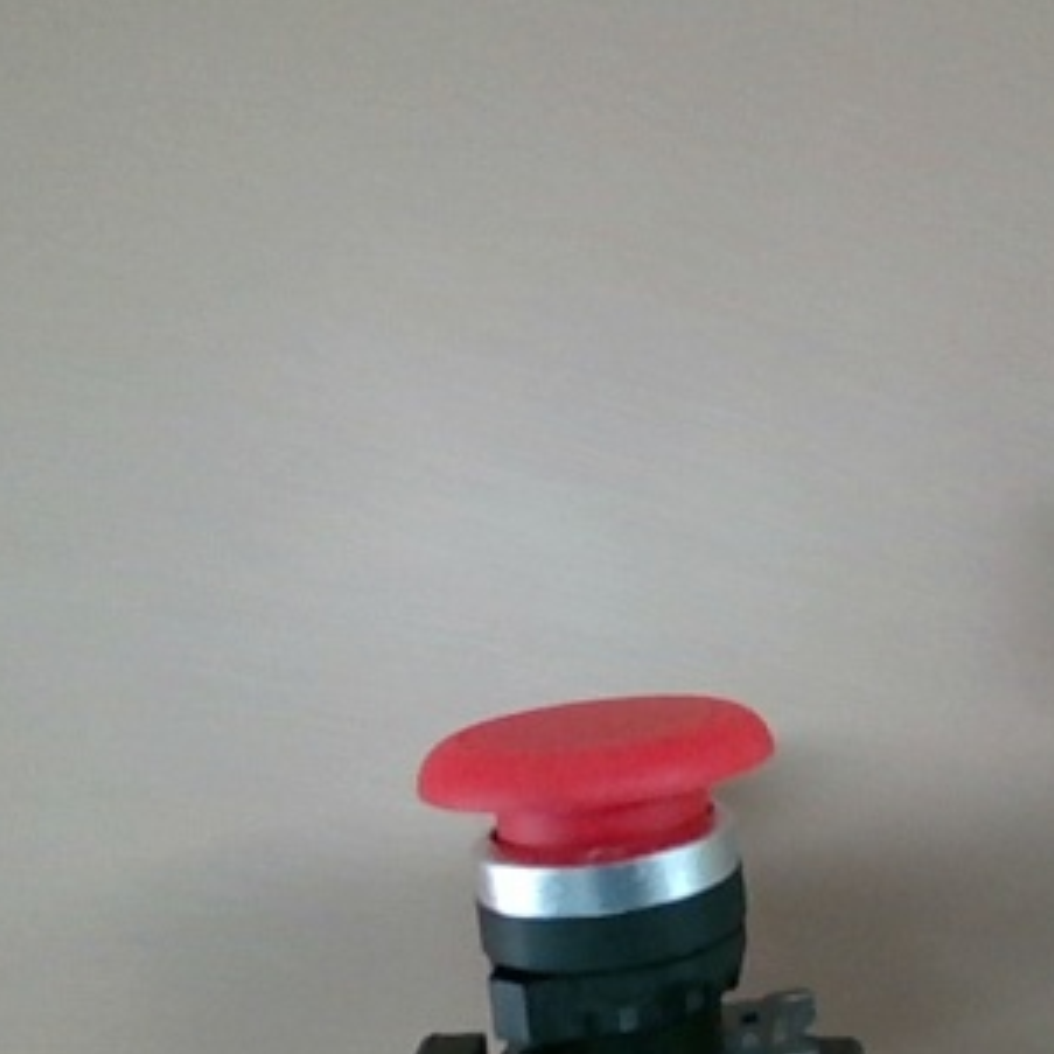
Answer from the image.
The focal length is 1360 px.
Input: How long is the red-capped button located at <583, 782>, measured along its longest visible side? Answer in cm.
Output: 3.8 centimeters
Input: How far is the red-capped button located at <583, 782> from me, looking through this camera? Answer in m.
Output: 0.144 meters
